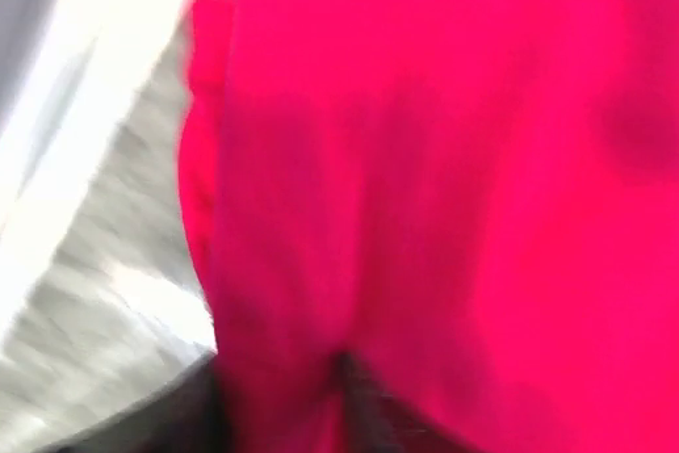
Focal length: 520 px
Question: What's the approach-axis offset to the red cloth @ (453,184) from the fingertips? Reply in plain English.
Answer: Around 2.6 cm forward.

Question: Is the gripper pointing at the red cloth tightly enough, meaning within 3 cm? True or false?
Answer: False.

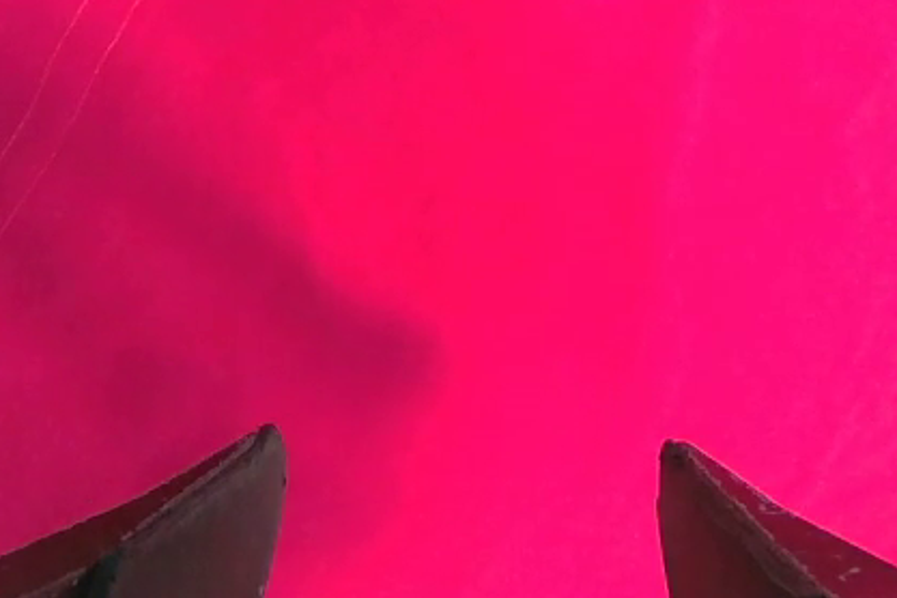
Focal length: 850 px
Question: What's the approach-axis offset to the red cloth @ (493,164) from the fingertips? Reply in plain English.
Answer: Around 8.5 cm forward.

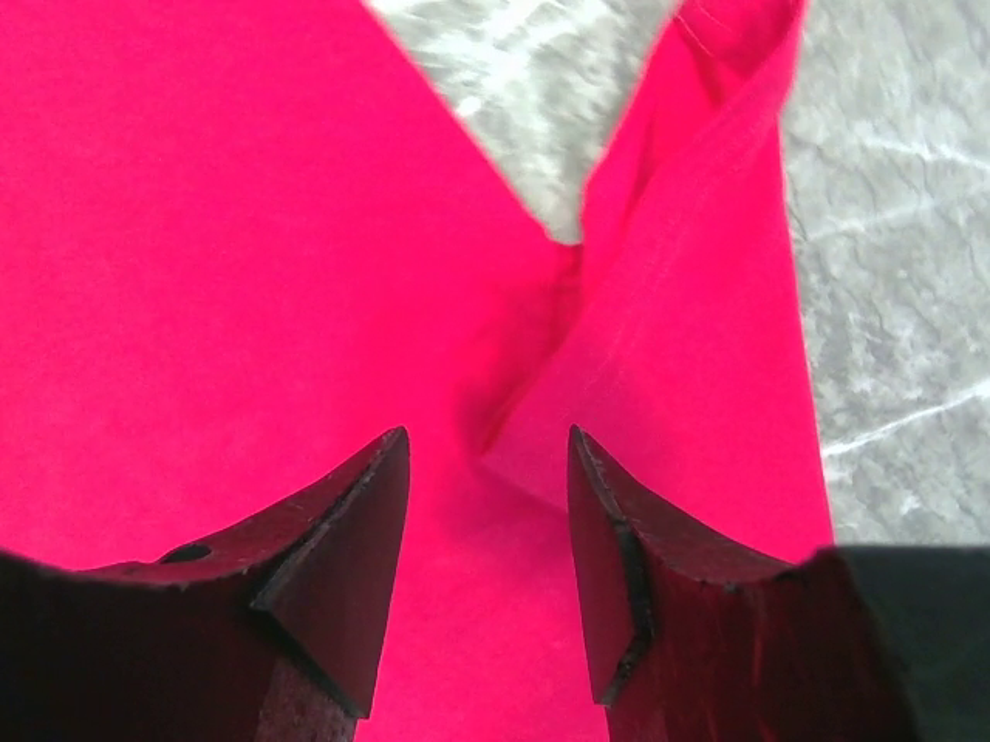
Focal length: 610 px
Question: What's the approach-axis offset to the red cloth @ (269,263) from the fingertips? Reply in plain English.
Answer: Around 4.2 cm forward.

